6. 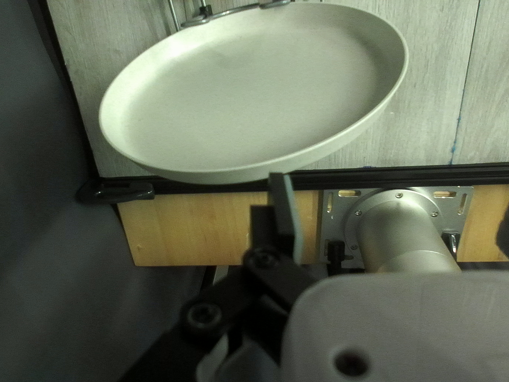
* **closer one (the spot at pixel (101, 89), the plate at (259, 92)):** The plate at (259, 92)
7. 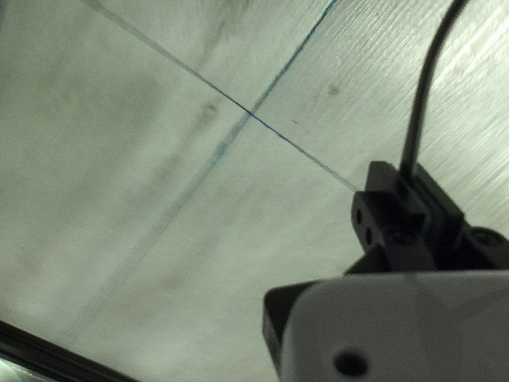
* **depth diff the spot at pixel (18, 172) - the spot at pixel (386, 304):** 21.3cm
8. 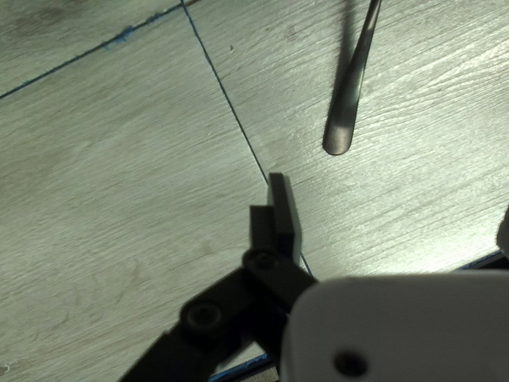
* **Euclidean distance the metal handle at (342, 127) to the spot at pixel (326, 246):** 10.4cm
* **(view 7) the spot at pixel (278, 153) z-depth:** 30.2cm
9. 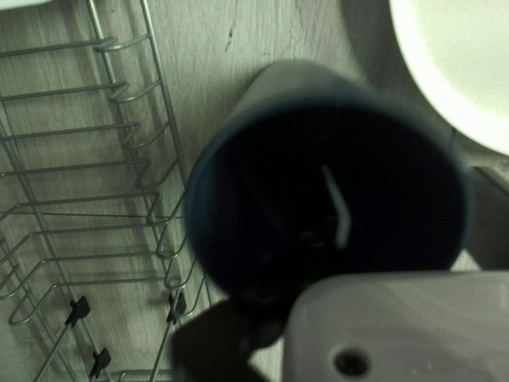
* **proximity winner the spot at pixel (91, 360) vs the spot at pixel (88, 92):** The spot at pixel (88, 92)
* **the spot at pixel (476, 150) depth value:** 26.0cm
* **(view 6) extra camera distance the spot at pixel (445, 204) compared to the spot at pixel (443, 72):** 7.3cm
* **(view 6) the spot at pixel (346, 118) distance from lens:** 27.8cm
